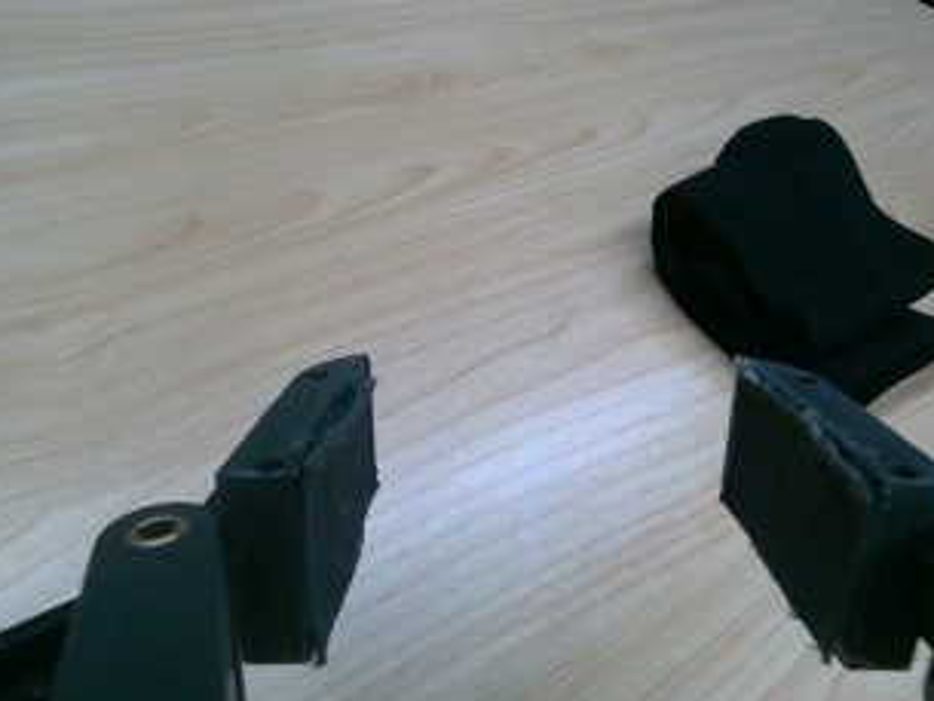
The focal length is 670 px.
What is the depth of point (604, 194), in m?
0.27
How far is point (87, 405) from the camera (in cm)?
17.5
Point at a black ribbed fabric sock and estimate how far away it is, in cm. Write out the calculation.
Position in the image: (794, 270)
Edges: (712, 169), (902, 377)
Apparent span = sqrt((902 - 712)^2 + (377 - 169)^2) = 282 px
True span ≈ 9.3 cm
Depth = focal length * true span / apparent span = 670 * 9.3 / 282 = 22.1 cm
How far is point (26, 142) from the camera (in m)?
0.24
